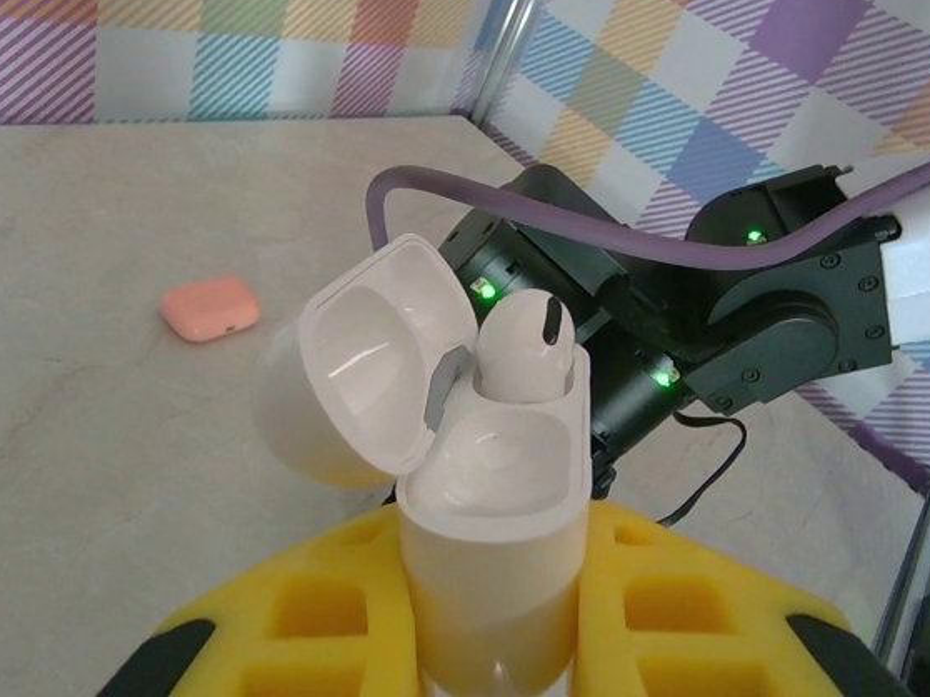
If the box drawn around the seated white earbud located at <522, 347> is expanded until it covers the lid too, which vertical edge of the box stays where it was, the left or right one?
right
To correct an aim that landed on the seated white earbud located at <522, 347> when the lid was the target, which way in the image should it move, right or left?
left
